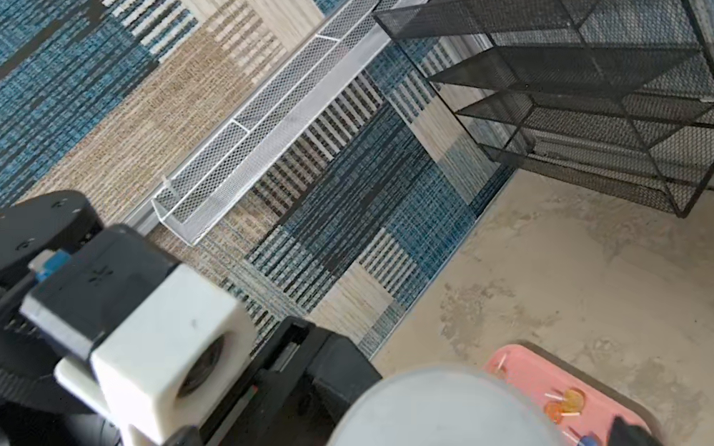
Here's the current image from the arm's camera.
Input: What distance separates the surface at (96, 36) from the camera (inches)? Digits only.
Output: 23.6
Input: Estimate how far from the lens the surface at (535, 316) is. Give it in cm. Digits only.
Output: 62.8
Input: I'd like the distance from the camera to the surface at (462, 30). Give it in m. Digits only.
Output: 0.489
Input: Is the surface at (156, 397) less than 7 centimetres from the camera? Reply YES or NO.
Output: NO
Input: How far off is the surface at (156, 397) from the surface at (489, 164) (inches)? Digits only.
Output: 32.7
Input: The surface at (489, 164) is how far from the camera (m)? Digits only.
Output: 0.886
